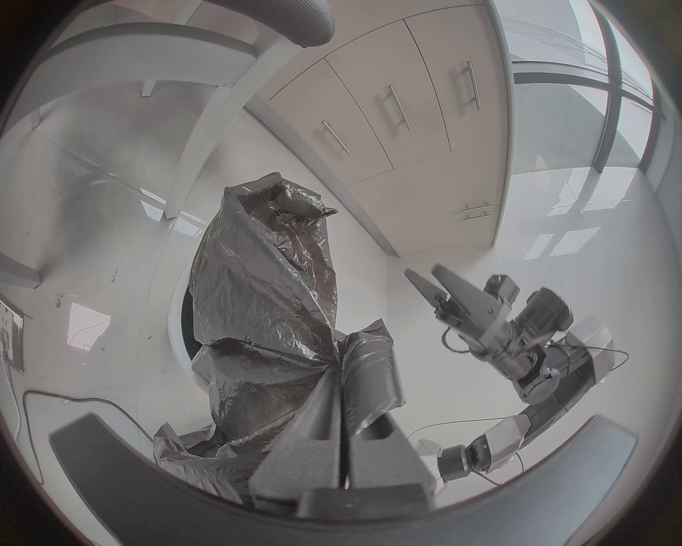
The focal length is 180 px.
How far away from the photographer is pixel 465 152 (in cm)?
50.1

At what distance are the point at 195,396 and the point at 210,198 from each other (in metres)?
0.48

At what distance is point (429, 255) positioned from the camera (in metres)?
1.24

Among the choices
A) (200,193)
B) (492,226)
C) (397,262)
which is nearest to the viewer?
(200,193)

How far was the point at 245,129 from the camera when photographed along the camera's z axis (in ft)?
1.56

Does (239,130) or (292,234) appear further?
(239,130)

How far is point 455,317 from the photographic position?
182 mm

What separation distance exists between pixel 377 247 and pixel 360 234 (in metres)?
0.26

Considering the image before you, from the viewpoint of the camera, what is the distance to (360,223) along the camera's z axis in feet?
3.61

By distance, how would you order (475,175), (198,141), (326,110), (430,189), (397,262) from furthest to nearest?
(397,262), (430,189), (475,175), (326,110), (198,141)

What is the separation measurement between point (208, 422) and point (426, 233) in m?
1.24

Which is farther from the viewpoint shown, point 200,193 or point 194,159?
point 200,193

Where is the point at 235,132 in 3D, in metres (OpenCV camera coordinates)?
(-0.335, -0.447, 0.446)

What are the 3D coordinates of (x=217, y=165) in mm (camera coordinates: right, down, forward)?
(-340, -297, 403)

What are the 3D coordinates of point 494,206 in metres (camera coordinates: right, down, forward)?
(0.744, -0.324, 0.699)

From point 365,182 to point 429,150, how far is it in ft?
0.95

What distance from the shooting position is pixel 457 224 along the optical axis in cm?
88.7

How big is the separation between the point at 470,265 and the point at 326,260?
1.16 m

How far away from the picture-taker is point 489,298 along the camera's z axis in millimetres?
151

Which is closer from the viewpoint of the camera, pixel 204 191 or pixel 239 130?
pixel 204 191

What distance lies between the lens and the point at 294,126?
50.2 centimetres

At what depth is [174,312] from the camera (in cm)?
14.0

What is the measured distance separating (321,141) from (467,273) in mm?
1113
